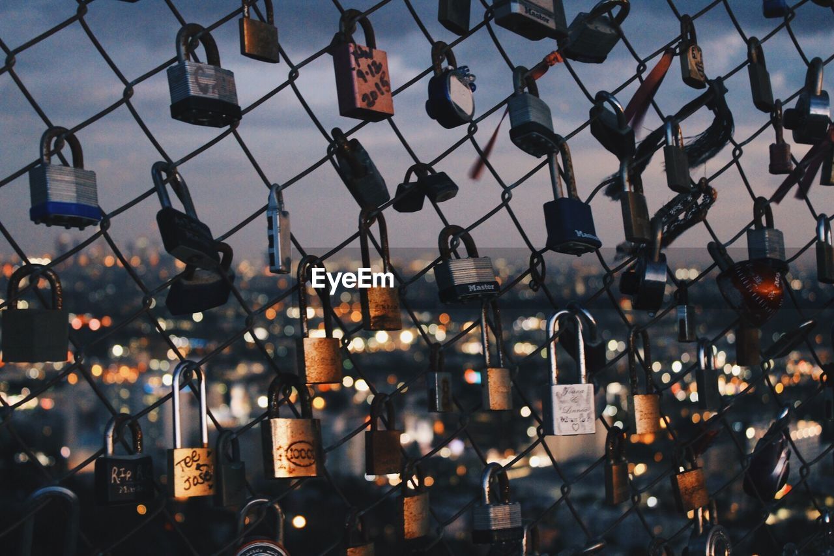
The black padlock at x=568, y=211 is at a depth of 1151 mm.
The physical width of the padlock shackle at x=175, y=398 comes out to 22 mm.
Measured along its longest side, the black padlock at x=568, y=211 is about 98 mm.
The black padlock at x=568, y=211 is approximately 37 mm in width.
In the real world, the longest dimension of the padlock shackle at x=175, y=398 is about 63 mm.
